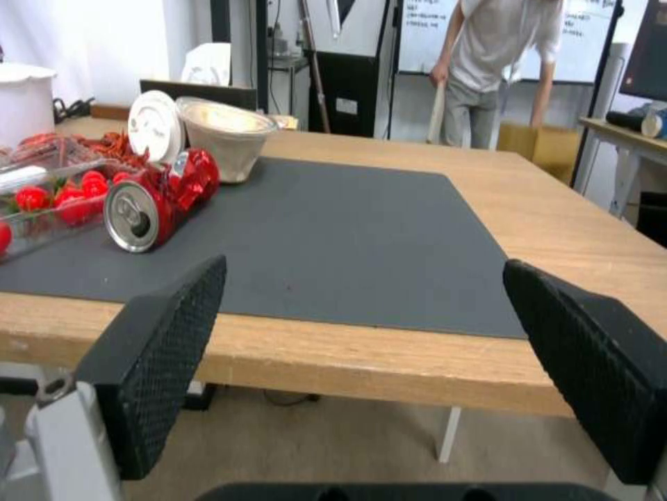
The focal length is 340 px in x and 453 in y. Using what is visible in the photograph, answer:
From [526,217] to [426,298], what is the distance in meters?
0.272

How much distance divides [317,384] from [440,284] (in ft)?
0.495

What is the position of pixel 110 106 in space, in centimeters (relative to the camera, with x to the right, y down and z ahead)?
(-53.6, -25.8, 79.3)

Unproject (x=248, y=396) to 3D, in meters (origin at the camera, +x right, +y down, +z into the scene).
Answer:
(-0.316, 0.391, 1.216)

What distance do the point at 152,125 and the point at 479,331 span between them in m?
0.484

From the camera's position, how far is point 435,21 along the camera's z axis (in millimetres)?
2334

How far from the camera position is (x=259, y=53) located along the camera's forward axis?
1.356 metres

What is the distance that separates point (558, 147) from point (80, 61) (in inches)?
80.01

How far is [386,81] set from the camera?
271.3cm

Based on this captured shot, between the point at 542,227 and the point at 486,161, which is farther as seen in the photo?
the point at 486,161

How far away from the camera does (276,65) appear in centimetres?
174.4

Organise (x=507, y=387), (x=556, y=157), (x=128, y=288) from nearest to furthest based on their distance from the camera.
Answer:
(x=507, y=387)
(x=128, y=288)
(x=556, y=157)

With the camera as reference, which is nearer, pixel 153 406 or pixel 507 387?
pixel 153 406

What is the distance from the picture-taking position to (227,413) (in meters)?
1.149

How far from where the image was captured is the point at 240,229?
0.390 metres

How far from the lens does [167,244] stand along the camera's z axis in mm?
352

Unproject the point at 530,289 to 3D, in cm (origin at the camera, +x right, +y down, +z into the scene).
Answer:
(6.1, 0.9, 10.6)

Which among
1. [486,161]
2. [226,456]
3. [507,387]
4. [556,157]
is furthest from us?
[556,157]

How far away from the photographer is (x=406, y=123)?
9.349 feet

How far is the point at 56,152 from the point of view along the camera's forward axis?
0.477 metres

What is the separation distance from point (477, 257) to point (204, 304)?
1.106ft

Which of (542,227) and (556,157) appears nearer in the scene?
(542,227)

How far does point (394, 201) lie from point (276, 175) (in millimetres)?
194
